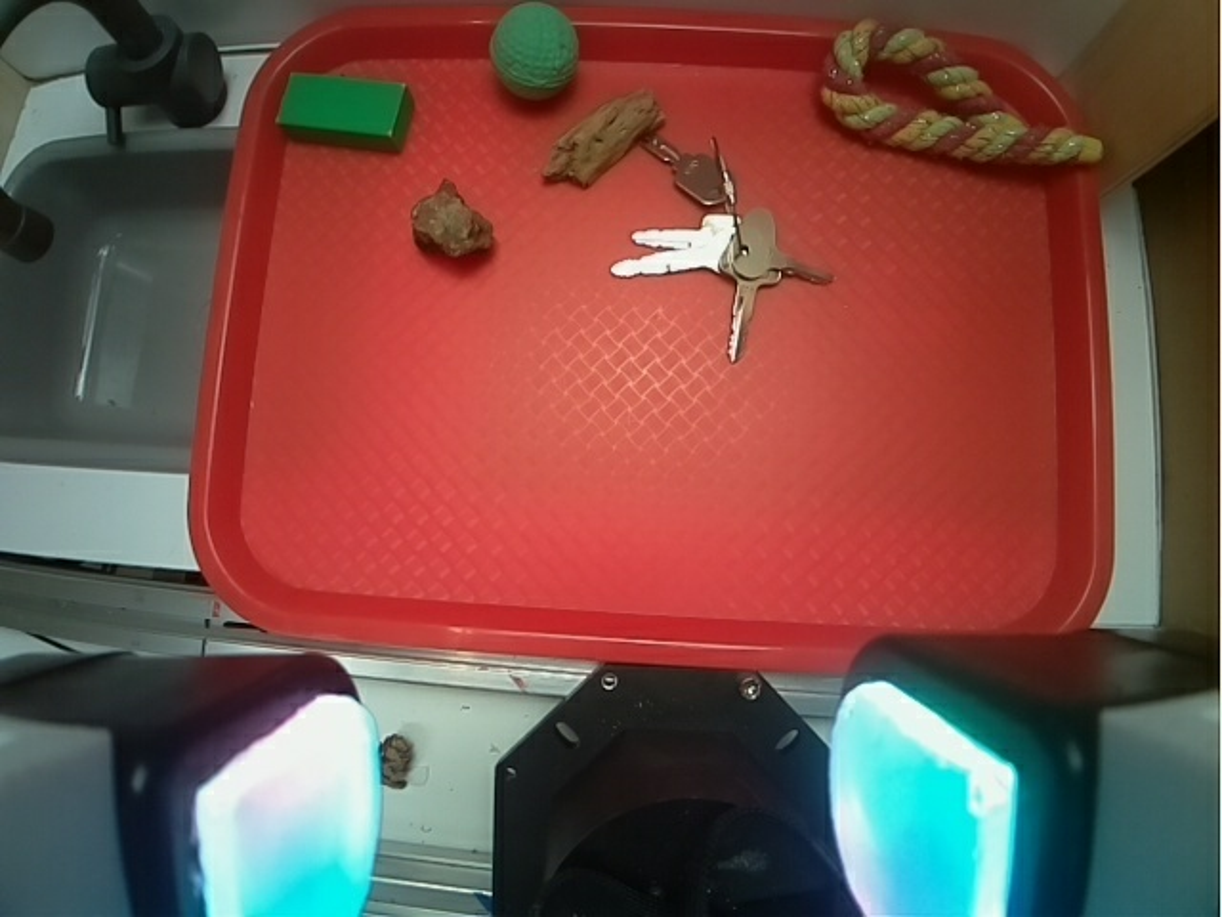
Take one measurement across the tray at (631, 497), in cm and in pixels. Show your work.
True size ≈ 41.0 cm
Edges: (213, 311), (1106, 361)
Size in pixels = √((1106 − 213)² + (361 − 311)²) = 894 px
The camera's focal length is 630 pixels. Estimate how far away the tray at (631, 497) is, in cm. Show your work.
Depth = focal length × true size / size in pixels = 630 × 41.0 / 894 = 28.9 cm
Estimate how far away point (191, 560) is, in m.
0.298
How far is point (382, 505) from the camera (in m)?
0.289
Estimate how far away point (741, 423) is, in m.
0.285
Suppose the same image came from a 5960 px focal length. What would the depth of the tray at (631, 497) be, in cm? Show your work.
Depth = focal length × true size / size in pixels = 5960 × 41.0 / 894 = 273.3 cm
